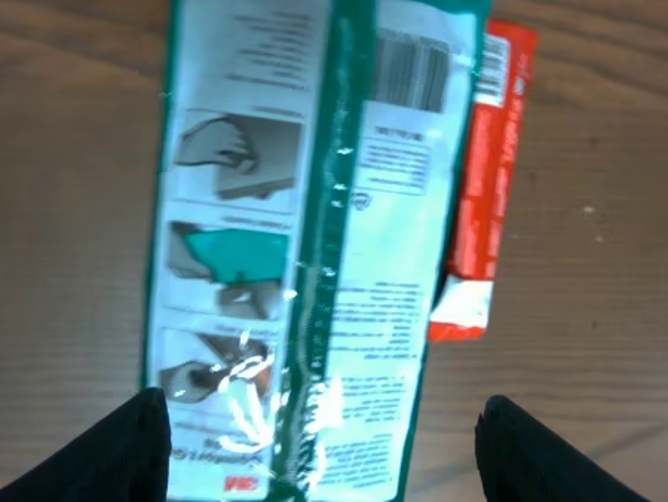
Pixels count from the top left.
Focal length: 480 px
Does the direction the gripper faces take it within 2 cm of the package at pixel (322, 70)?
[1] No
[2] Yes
1
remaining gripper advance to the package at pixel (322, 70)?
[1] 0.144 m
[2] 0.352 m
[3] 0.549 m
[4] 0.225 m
1
